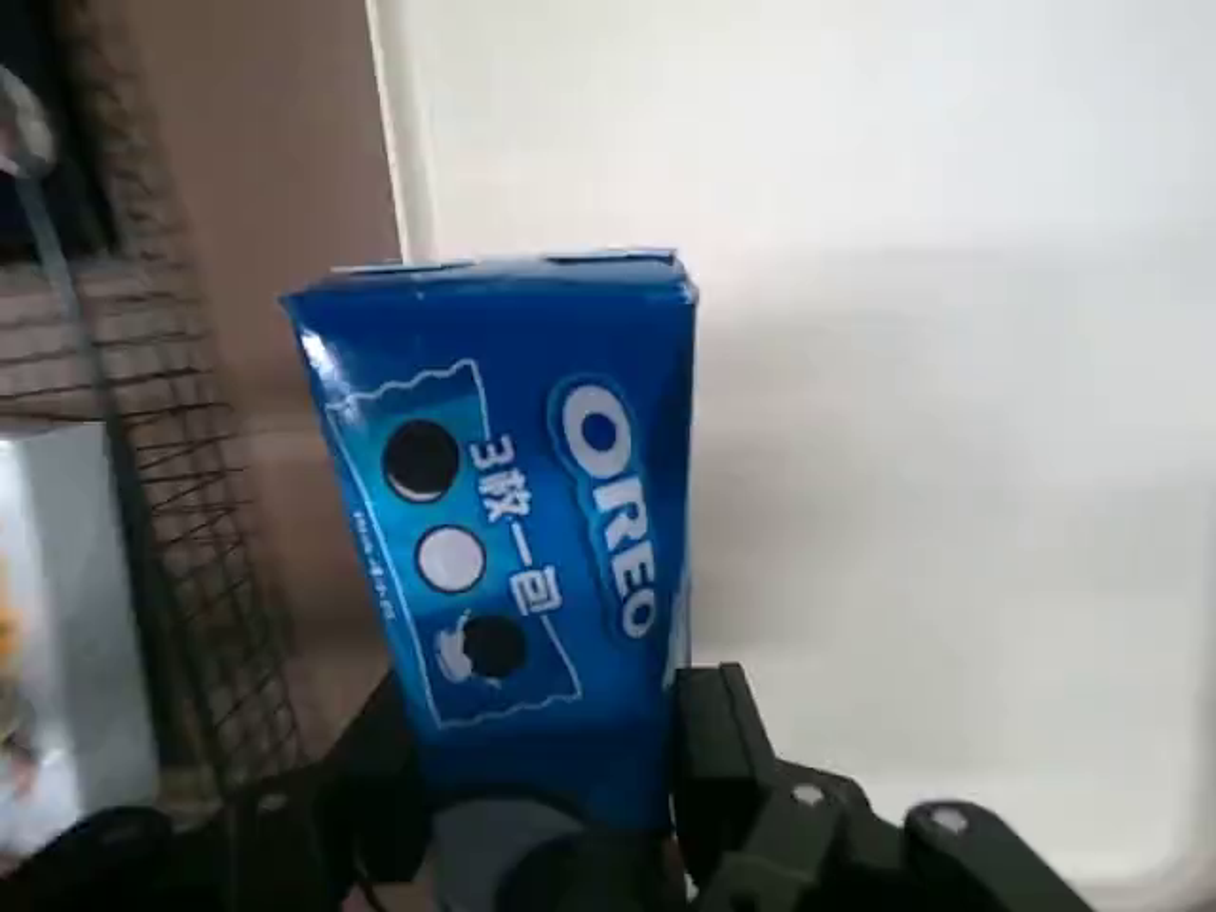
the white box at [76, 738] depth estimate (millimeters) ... 256
